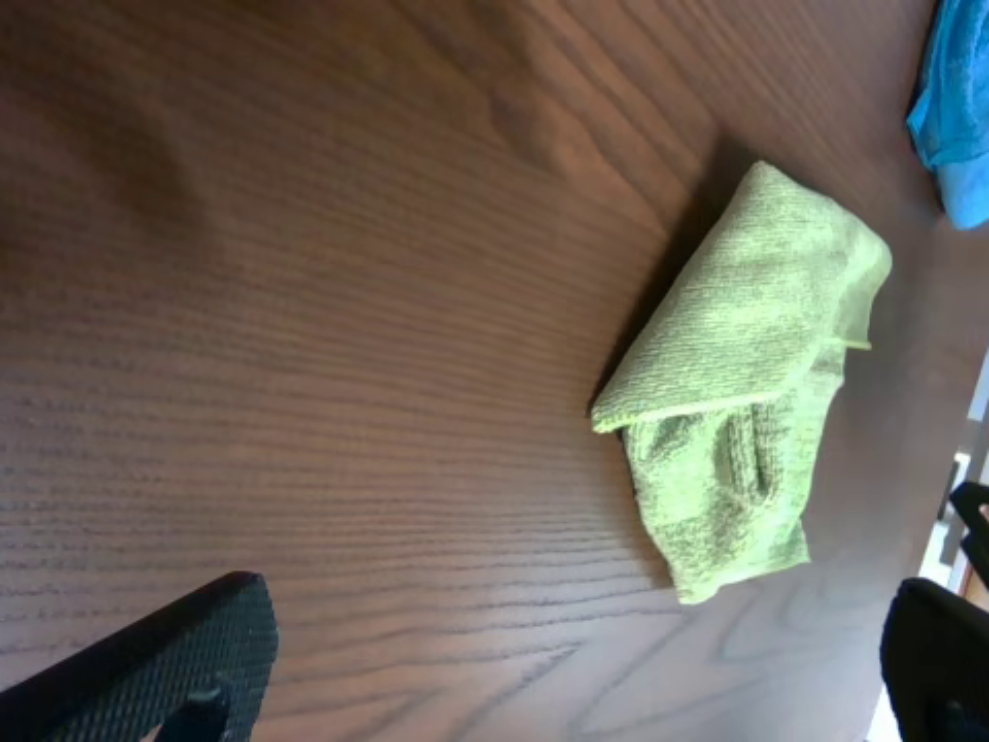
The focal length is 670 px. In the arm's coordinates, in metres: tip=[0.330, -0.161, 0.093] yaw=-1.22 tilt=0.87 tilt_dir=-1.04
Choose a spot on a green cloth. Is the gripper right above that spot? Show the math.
Green cloth: pixel (715, 398)
Spot straight below the gripper: (237, 418)
Error right in the picture ≈ 0.176 m
Error up in the picture ≈ -0.035 m (as if seen from straight overhead; perspective puts the point's pixel above the landing spot)
Picture right, in the arm's axes = (cos(yaw), sin(yaw)) = (cos(-1.22), sin(-1.22)) = (0.344, -0.939)
Picture up, in the arm's axes = (-sin(yaw), cos(yaw)) = (0.939, 0.344)
Move = error right * picture right + error up * picture up = 0.176 * (0.344, -0.939) + (-0.035) * (0.939, 0.344) = (0.028, -0.177) m
Goal = tip + move = (0.330, -0.161) + (0.028, -0.177) = (0.358, -0.338) m
Length of the move = sqrt(0.028^2 + (-0.177)^2) = 0.179 m
Lined up (within 0.02 m)? 0.179 >= 0.02, so no
